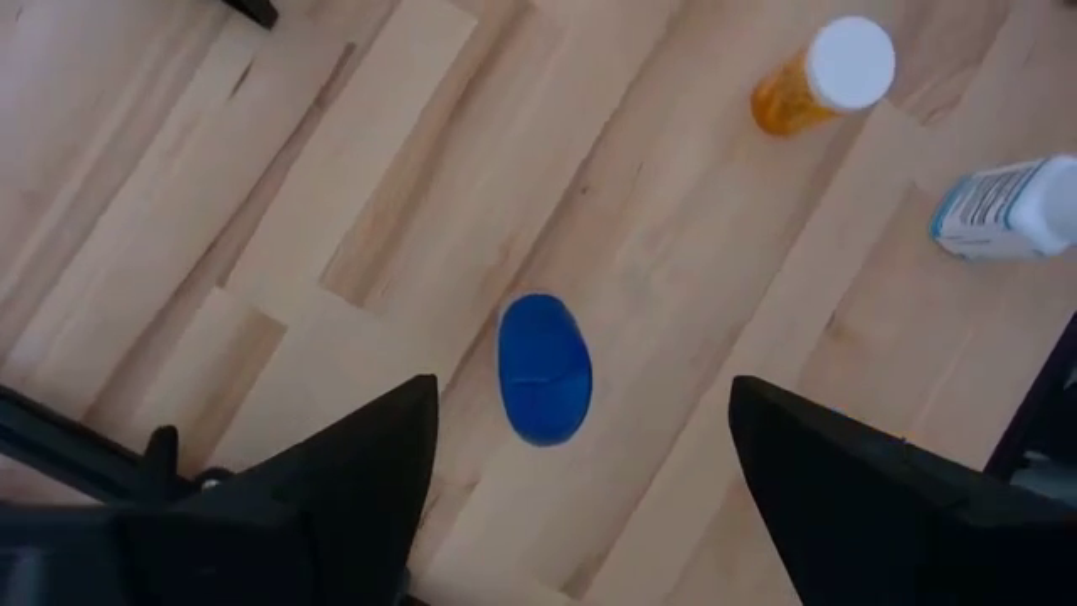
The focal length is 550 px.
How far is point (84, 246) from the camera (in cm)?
29.2
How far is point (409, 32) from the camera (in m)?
0.306
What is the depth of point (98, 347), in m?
0.295
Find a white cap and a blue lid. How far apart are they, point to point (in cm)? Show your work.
White cap: pixel (850, 61), depth ≈ 26.8 cm
Blue lid: pixel (544, 361), depth ≈ 23.2 cm
Difference across the image ≈ 21.1 cm
Depth difference = 26.8 - 23.2 = 3.6 cm
Total distance = √(difference across the image² + depth difference²) = √(21.1² + 3.6²) = 21.4 cm
